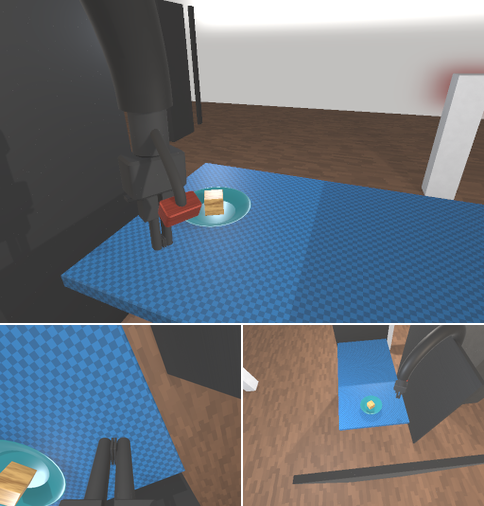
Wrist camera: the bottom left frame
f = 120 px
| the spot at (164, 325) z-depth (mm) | 566 |
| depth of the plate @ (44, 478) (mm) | 242 |
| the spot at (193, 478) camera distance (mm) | 1328 |
